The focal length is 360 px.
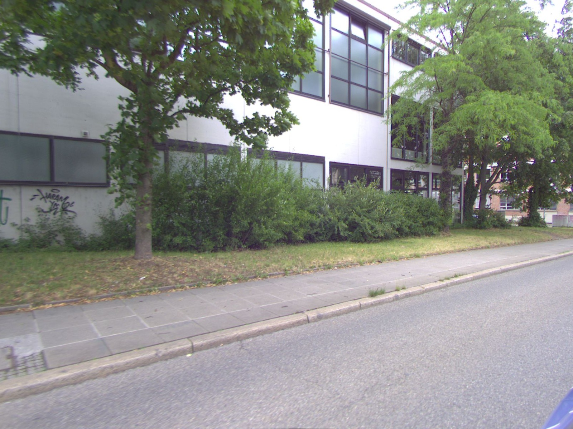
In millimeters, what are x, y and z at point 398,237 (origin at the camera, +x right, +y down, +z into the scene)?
(4647, 907, 14549)

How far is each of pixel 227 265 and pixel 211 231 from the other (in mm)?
2368

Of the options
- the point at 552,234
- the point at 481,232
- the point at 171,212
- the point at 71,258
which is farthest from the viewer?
the point at 552,234

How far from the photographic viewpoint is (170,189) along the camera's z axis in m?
9.22

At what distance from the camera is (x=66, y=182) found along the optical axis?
1020 centimetres

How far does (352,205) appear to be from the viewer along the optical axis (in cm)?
1403

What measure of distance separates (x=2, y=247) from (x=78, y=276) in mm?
5114

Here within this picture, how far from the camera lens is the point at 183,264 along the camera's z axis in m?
7.01

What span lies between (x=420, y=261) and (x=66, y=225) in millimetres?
9899

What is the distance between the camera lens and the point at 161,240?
30.7 feet

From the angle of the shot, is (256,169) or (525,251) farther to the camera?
(525,251)

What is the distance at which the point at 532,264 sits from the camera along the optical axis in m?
10.3

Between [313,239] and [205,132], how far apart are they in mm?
5367

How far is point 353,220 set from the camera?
13.2 meters

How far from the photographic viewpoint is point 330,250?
9.62 m

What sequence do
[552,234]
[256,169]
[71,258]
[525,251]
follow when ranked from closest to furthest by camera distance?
[71,258]
[256,169]
[525,251]
[552,234]

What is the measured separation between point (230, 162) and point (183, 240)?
7.94 ft

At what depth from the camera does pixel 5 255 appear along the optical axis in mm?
7639

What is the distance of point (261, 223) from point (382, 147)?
36.5 feet

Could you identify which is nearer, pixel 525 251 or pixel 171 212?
pixel 171 212

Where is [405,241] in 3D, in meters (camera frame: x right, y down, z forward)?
(4.40, 0.95, 13.01)

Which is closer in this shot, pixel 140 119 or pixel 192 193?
pixel 140 119

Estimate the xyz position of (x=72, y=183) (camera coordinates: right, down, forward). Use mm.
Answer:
(-6044, -834, 10258)
